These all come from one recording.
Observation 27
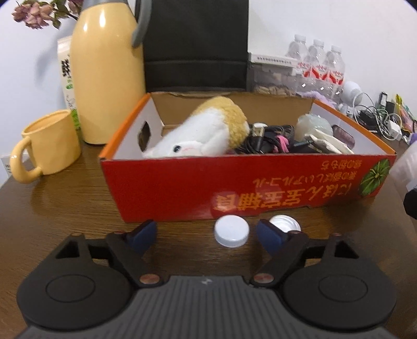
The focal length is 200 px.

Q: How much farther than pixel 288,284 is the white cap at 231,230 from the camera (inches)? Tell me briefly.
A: My estimate is 4.0in.
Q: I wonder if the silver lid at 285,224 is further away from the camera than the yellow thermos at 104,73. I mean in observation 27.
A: no
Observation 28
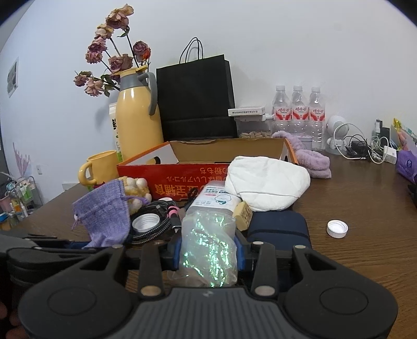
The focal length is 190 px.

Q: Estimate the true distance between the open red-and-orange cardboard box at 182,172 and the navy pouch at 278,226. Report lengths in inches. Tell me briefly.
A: Just about 7.1in.
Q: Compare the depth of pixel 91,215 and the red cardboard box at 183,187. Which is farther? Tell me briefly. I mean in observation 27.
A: The more distant is pixel 91,215.
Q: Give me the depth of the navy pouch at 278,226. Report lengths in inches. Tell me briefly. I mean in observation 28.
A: I'd estimate 7.5in.
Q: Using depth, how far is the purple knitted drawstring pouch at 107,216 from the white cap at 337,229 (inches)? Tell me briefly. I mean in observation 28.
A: Estimated: 11.7in.
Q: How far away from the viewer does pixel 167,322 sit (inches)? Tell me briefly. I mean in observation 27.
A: Depth: 1.6in.
